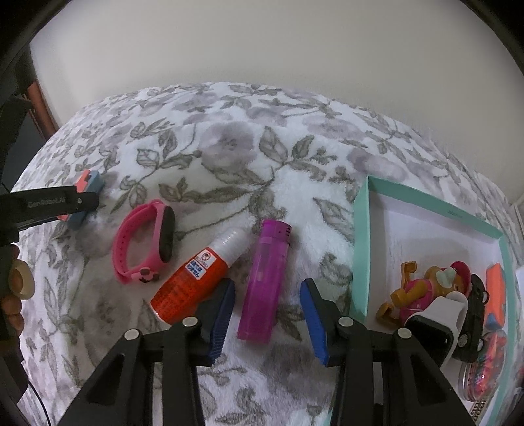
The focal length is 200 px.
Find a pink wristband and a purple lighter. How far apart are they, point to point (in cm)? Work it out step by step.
Pink wristband: at (160, 250), depth ≈ 11.9 cm
Purple lighter: at (259, 311), depth ≈ 11.0 cm
Gap in the image plane ≈ 7.3 cm
Depth gap = 11.9 − 11.0 = 0.9 cm
Distance = √(gap in the image plane² + depth gap²) = √(7.3² + 0.9²) = 7.4 cm
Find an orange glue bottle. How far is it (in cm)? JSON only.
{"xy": [193, 281], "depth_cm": 10.7}
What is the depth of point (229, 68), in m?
0.281
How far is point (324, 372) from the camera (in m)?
0.097
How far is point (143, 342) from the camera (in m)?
0.062
